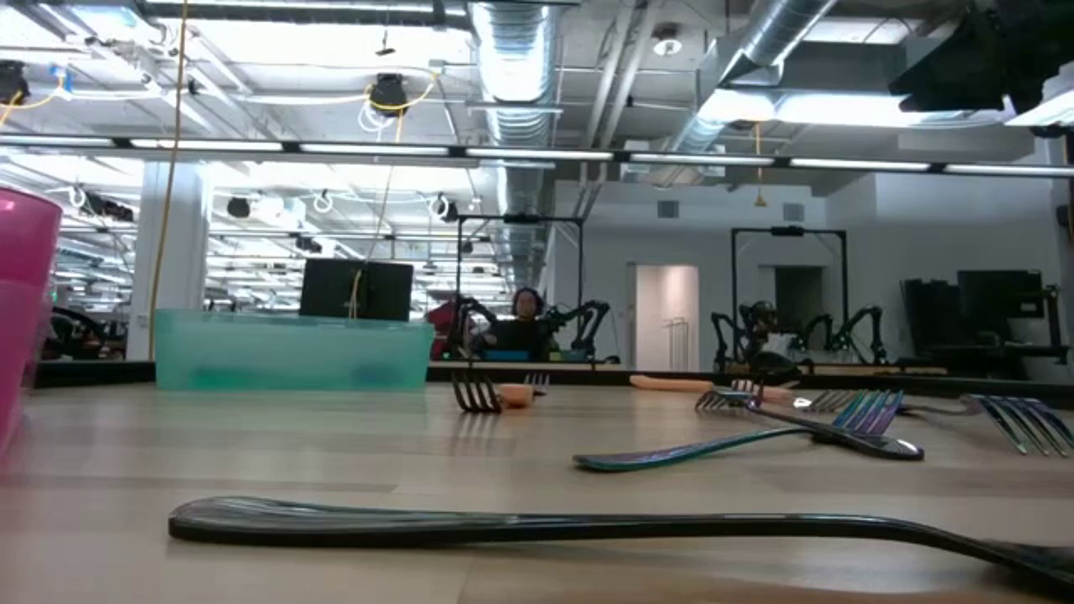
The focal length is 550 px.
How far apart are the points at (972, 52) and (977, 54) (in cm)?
0.4
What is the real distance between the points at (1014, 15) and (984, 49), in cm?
4.3
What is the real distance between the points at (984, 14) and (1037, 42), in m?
0.046
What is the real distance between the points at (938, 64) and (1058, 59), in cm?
7.7
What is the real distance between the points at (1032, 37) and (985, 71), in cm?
4.3
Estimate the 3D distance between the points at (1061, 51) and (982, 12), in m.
0.063
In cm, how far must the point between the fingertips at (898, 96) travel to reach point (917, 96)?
2.6
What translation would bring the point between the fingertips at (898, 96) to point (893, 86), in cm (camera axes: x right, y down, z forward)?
-1.9, 0.0, -2.2
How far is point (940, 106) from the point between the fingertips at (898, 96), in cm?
3.9
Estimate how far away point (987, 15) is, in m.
0.410
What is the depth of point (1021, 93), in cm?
50.6
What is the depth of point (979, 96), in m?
0.482
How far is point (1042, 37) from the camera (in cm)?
38.4
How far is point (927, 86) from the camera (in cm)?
45.6
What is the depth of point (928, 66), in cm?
45.2
